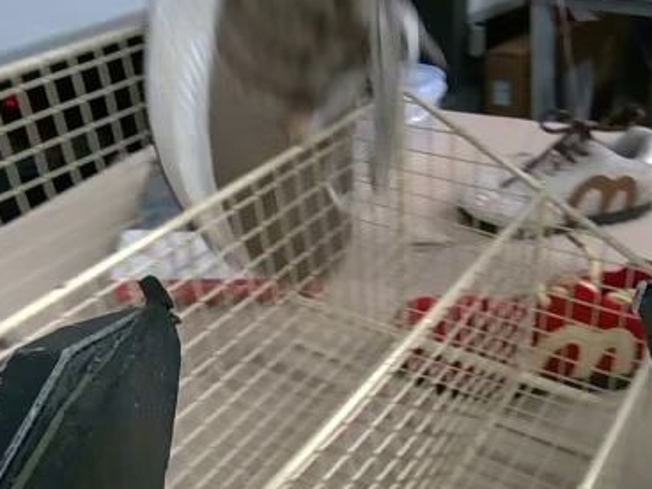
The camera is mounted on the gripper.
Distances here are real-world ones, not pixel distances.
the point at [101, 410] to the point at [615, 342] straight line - 36.6 centimeters.
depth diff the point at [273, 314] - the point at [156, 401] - 38.4 centimeters.
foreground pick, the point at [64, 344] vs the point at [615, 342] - The point at [64, 344].
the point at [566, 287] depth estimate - 39.3 centimeters.
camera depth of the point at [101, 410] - 7.0 centimeters.
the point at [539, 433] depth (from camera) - 36.5 centimeters.
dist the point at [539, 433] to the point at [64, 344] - 33.3 centimeters.
